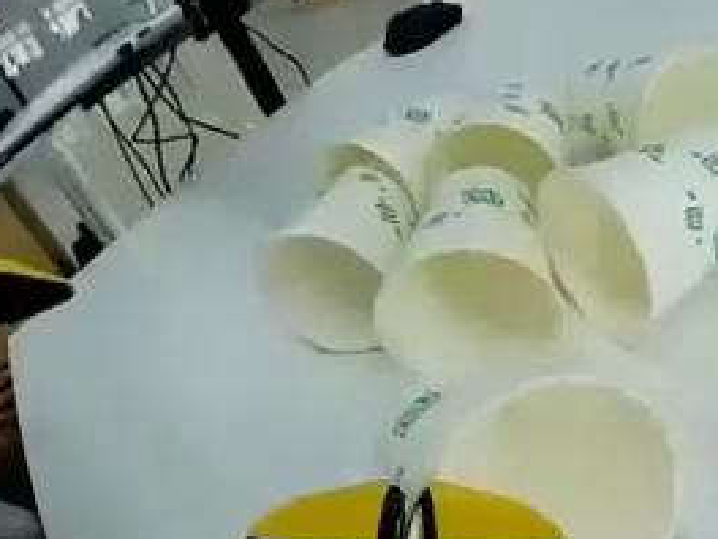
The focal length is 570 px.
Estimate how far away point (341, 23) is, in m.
3.883
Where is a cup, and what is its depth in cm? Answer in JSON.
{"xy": [325, 268], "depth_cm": 25.7}
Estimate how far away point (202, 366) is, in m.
0.317
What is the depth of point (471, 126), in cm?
27.3
